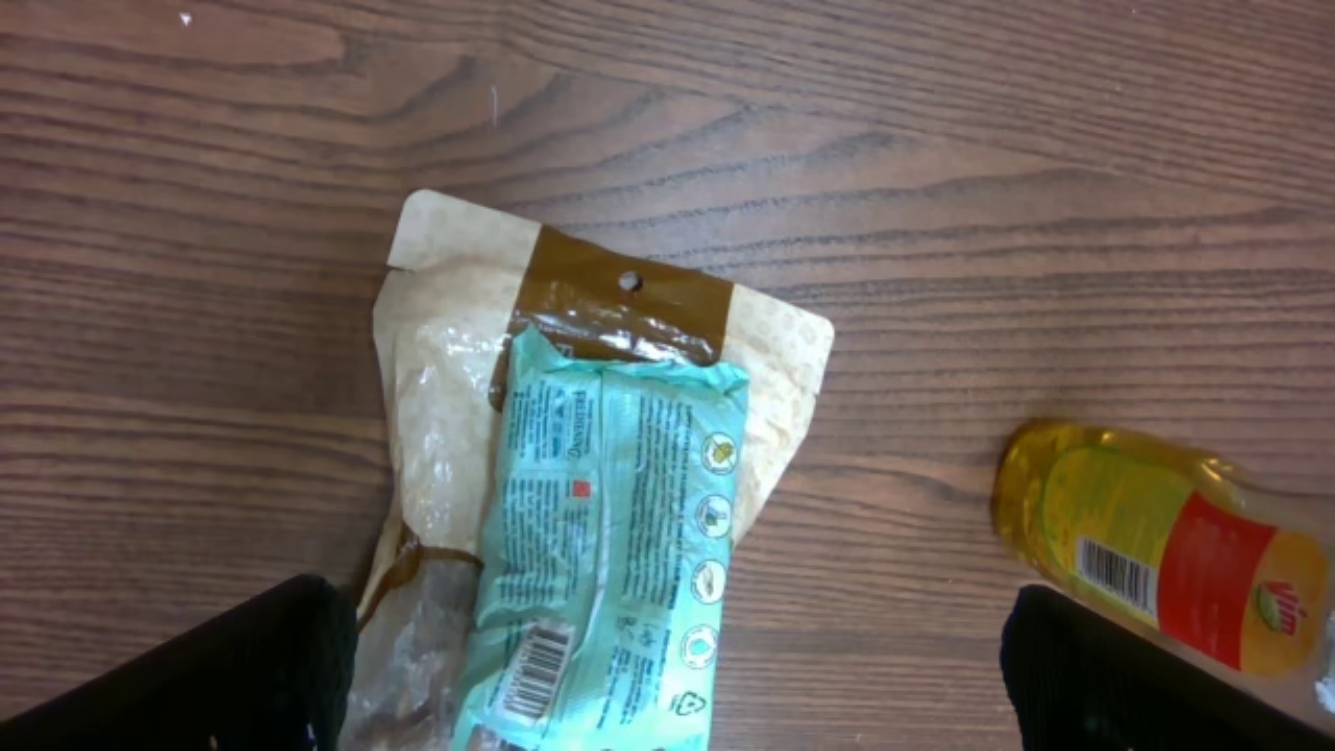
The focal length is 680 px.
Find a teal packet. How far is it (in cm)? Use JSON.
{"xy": [618, 451], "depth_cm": 20.0}
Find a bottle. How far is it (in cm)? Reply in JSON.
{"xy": [1129, 512], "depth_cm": 22.2}
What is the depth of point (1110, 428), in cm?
27.8
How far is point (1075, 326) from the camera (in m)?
0.268
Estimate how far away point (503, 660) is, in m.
0.194
